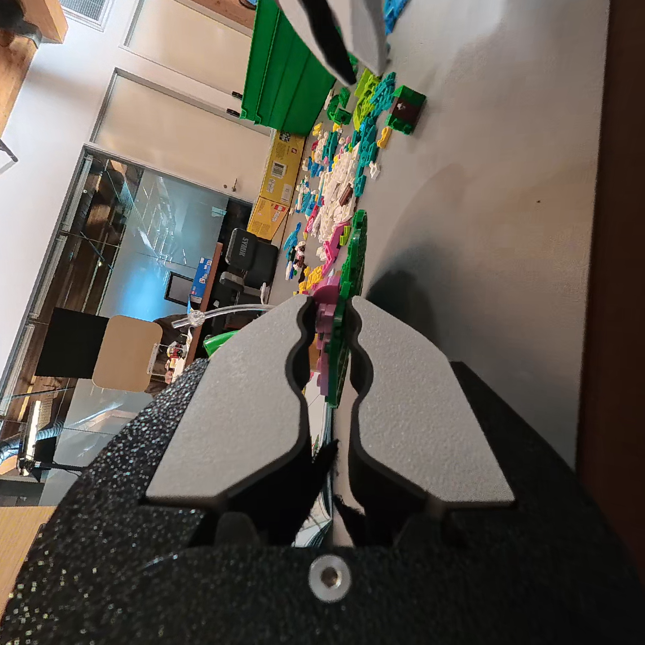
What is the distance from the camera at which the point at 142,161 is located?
3877 millimetres

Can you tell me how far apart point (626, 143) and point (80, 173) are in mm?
4727

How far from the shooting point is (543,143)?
121 millimetres

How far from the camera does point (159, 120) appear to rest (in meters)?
4.076

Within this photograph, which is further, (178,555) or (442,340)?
(442,340)

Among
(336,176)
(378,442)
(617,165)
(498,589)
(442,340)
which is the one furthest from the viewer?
(336,176)

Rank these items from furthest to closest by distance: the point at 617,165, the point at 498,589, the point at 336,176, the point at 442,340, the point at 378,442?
the point at 336,176 → the point at 442,340 → the point at 617,165 → the point at 378,442 → the point at 498,589

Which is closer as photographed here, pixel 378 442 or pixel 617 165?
pixel 378 442

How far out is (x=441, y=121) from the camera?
0.642 ft

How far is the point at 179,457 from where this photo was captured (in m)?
0.070

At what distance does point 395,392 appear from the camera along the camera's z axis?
8.5 cm

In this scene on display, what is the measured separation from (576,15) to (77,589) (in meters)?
0.198

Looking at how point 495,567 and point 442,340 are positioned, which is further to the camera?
point 442,340

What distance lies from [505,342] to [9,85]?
509.3 cm

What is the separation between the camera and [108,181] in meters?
3.863

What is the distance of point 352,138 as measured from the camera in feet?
1.214

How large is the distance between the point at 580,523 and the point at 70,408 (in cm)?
431.6

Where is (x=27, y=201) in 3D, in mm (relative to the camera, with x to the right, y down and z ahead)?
(-2842, -1167, 3527)

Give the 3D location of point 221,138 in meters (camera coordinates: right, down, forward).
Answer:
(-1.192, -2.165, 4.294)

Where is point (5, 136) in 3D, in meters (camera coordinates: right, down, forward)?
(-3.041, -1.784, 3.528)

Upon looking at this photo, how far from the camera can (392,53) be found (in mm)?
310

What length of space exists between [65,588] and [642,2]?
20.1 centimetres

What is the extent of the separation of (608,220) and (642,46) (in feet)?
0.194
